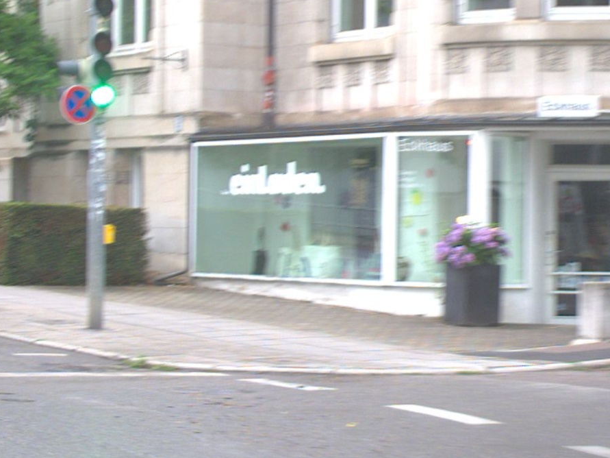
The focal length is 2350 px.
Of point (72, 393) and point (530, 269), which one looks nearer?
point (72, 393)

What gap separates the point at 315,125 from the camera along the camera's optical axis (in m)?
32.6

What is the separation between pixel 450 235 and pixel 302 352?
5408mm

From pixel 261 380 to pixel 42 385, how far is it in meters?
2.30

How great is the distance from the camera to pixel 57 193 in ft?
122

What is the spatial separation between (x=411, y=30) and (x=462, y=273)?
4856 millimetres

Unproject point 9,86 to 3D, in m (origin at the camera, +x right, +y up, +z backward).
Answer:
(-4.51, 2.15, -35.87)

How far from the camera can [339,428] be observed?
52.3 feet

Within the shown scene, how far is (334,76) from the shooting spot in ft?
105

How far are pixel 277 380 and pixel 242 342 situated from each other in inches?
147

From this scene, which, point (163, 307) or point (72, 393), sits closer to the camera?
point (72, 393)

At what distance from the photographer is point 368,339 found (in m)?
25.5

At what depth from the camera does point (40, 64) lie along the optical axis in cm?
3560

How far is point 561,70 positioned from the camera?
2792cm

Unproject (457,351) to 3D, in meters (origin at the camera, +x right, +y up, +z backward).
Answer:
(1.58, -1.25, -24.16)

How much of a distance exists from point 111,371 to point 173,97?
12.2m

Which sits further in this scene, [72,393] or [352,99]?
[352,99]

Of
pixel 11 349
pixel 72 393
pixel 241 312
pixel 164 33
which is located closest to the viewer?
pixel 72 393

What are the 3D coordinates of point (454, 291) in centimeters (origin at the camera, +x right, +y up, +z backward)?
(177, -74, -2776)

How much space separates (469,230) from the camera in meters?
28.6

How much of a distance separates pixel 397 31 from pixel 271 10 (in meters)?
2.40

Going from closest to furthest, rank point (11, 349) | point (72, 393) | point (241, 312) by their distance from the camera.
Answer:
1. point (72, 393)
2. point (11, 349)
3. point (241, 312)

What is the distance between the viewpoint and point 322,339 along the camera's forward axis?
83.0ft
